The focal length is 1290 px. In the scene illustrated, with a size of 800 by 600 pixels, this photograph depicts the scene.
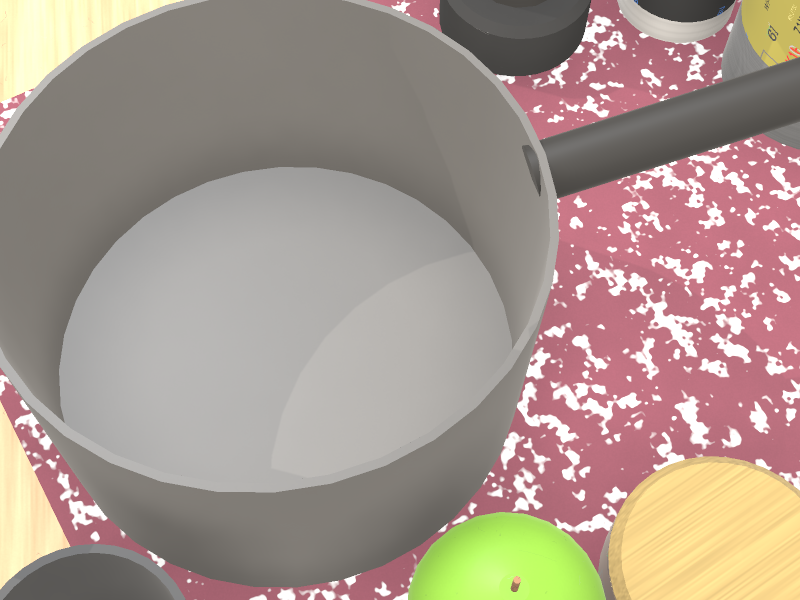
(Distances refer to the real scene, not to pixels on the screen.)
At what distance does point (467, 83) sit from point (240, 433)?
0.166 m

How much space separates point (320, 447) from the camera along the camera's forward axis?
0.517m

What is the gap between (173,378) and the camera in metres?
0.530

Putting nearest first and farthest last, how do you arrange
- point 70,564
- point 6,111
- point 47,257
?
point 70,564 < point 47,257 < point 6,111

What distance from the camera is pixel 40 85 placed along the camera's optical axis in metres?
0.463

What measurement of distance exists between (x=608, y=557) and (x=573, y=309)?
4.80 inches

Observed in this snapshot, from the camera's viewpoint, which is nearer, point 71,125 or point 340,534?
point 340,534

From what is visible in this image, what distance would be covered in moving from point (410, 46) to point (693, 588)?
22.5cm

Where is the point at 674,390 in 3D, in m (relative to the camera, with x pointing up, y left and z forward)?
(-0.037, -0.114, 0.534)

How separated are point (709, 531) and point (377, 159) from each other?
0.212 meters

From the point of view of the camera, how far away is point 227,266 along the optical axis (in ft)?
1.823

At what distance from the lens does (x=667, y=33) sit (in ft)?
2.021

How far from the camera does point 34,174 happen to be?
1.571 feet

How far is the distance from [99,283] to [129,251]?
0.019 meters

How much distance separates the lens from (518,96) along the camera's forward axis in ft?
1.984

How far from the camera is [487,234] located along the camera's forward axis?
53.7 centimetres

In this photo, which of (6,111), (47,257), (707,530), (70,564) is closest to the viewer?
(70,564)

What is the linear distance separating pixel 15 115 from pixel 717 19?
334 millimetres

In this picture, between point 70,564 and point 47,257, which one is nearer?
point 70,564

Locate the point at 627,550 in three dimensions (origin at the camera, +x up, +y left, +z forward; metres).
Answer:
(-0.090, -0.082, 0.466)

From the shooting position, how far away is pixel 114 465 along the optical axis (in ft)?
1.299

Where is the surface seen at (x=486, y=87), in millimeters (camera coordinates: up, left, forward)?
(78, -32, 470)
